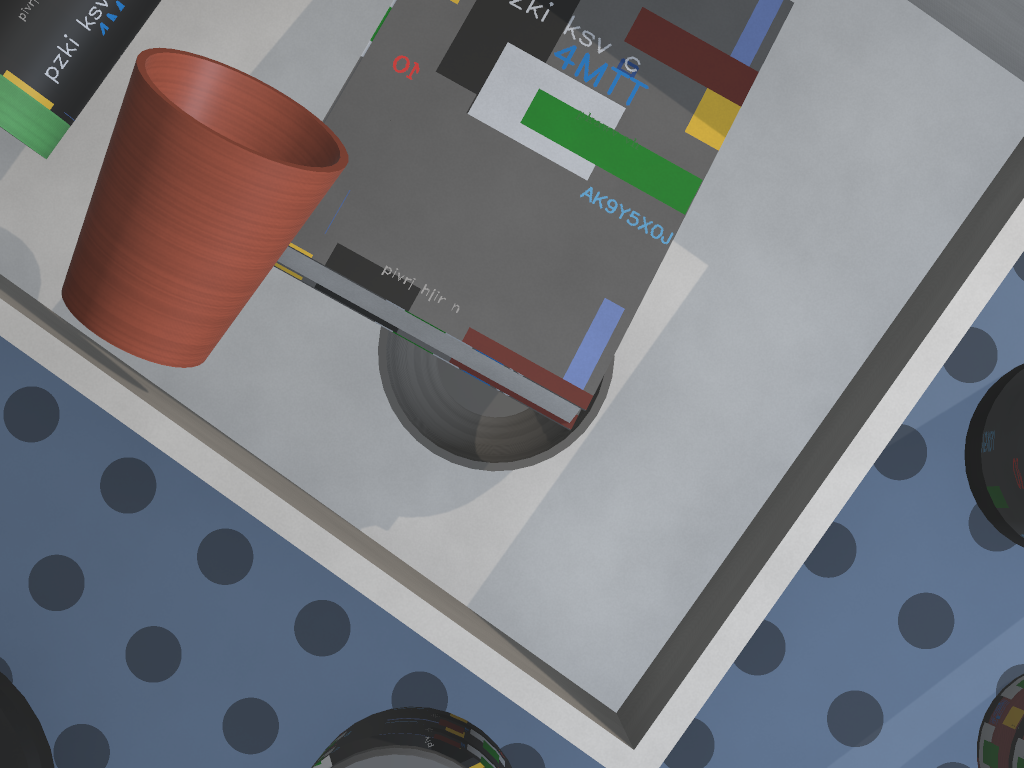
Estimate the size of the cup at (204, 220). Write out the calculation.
Physical span ≈ 10.5 cm
Edges: (157, 363), (253, 77)
Apparent span = √((253 − 157)² + (363 − 77)²) = 302 px
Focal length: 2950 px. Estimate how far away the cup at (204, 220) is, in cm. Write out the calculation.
Depth = focal length × physical span / apparent span = 2950 × 10.5 / 302 = 102.6 cm
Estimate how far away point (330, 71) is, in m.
1.11
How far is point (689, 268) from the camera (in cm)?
110.3
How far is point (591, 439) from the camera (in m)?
1.10
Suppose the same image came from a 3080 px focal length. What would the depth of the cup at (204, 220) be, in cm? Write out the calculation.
Depth = focal length × physical span / apparent span = 3080 × 10.5 / 302 = 107.1 cm
